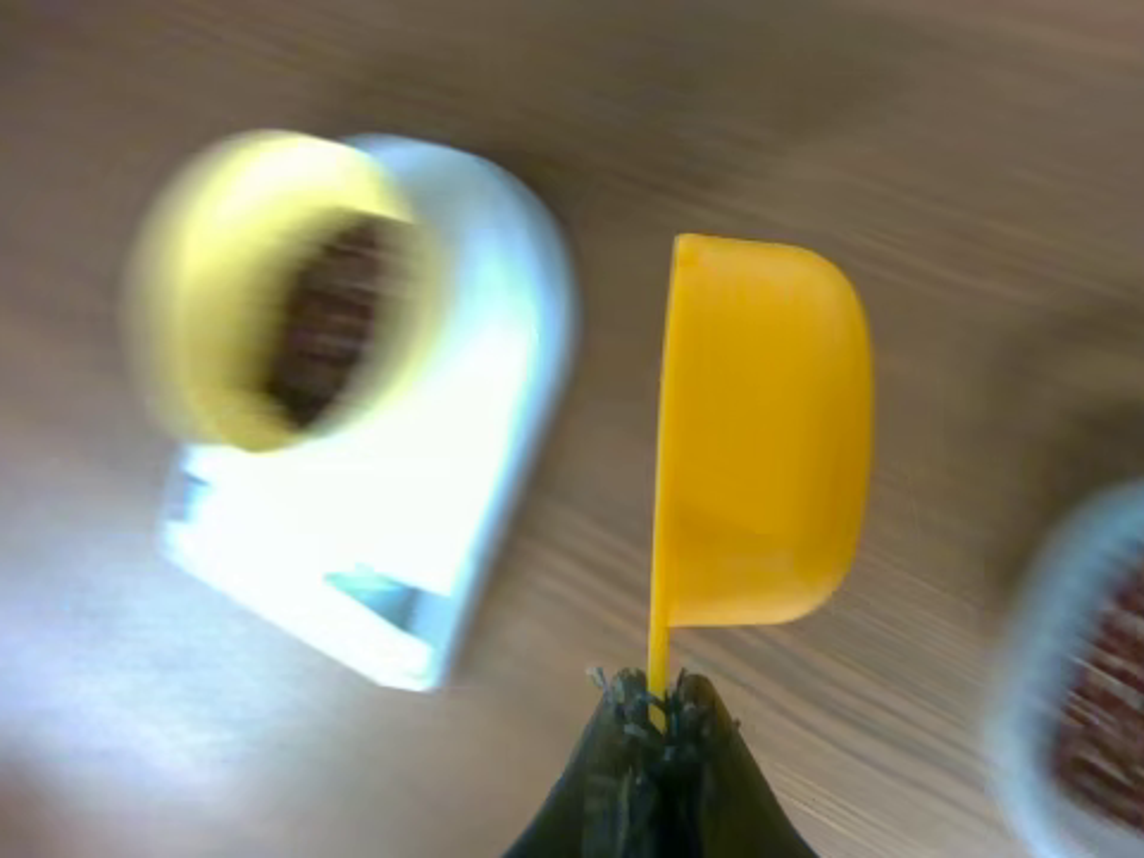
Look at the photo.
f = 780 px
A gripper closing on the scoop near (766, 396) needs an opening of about 29 millimetres.
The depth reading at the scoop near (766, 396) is 102 millimetres.
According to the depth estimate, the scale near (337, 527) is 336 millimetres from the camera.
